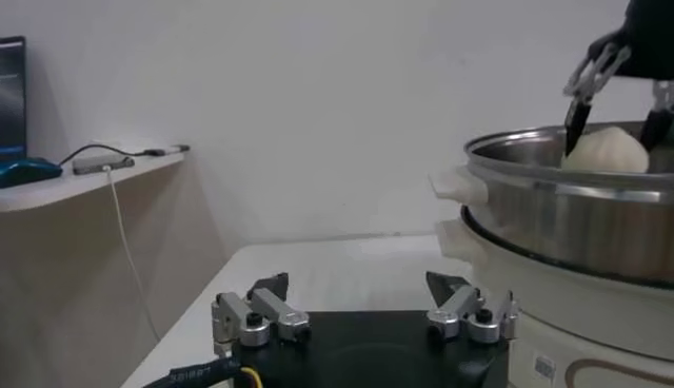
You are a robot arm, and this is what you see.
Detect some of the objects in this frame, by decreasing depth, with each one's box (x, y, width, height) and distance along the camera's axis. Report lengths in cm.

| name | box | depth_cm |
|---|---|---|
| blue computer mouse | [0, 158, 63, 31] | 47.0 |
| white electric steamer pot | [431, 127, 243, 261] | 23.6 |
| metal steamer basket | [462, 127, 212, 162] | 21.7 |

